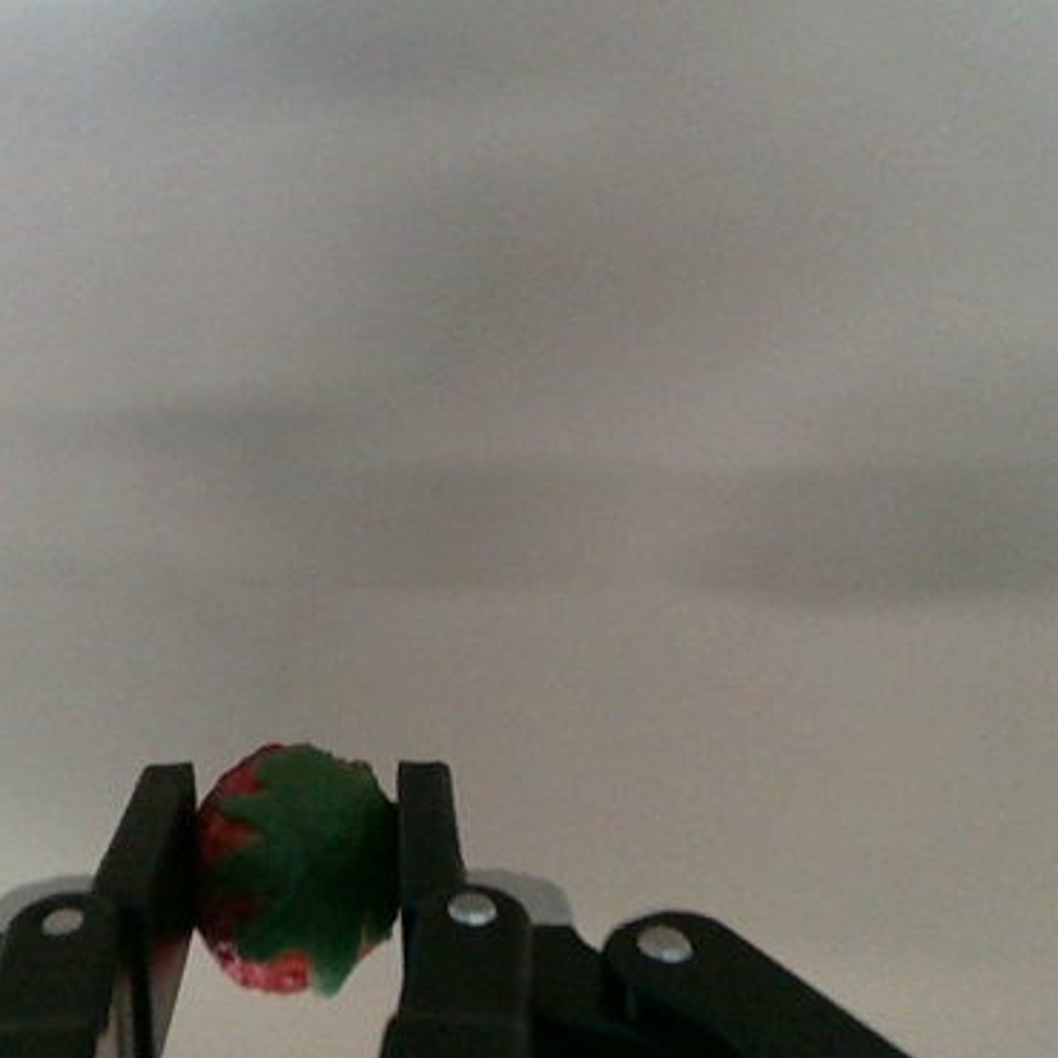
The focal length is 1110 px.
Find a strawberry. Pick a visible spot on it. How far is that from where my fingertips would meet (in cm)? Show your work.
Where the fingertips would meet: at (295, 821), depth ~ 16.4 cm
Strawberry: at (293, 830), depth ~ 14.0 cm
Forward = object depth - fingertip depth = 14.0 - 16.4 = -2.4 cm
Right of the fingertips ~ 0.1 cm
Down from the fingertips ~ -0.7 cm
Straight-line distance = sqrt(forward**2 + right**2 + down**2) = sqrt((-2.4)**2 + 0.1**2 + (-0.7)**2) = 2.5 cm
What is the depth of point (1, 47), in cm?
23.9
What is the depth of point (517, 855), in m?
0.289
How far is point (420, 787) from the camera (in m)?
0.148
